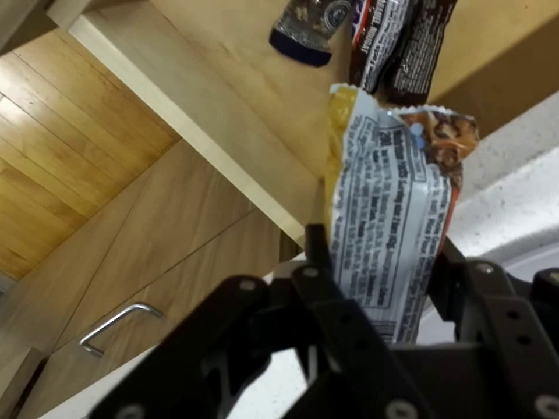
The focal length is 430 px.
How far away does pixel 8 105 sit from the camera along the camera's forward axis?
119.1cm

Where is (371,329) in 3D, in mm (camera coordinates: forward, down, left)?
(94, 27, -21)

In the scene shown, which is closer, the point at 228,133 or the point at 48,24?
the point at 48,24

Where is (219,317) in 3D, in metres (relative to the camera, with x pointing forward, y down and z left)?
(0.106, 0.027, 0.015)

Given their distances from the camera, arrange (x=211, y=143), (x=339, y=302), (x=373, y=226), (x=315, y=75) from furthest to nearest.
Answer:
(x=315, y=75)
(x=211, y=143)
(x=373, y=226)
(x=339, y=302)

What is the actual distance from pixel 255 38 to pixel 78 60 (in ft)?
3.120

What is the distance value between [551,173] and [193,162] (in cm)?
67.7

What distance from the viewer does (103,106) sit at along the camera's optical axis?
45.69 inches

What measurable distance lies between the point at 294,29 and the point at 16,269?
5.350 feet

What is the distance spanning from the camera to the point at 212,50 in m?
0.324

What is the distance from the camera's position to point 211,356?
0.311 feet

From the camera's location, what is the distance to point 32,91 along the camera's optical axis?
45.59 inches

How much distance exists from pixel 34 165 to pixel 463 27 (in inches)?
51.83

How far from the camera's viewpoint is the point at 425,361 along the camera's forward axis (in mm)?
93

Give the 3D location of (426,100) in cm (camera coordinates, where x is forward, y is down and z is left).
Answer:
(33.0, -8.5, -11.5)

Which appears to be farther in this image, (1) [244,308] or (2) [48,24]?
(2) [48,24]

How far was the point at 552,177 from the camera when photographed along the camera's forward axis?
0.191 metres

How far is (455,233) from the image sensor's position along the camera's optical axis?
0.212m

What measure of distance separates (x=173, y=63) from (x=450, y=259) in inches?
8.72

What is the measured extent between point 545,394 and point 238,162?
0.224 m

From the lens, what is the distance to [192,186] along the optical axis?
27.34 inches

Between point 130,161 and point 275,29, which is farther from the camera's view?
point 130,161

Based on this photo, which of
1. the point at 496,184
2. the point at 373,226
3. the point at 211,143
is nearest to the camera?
the point at 373,226
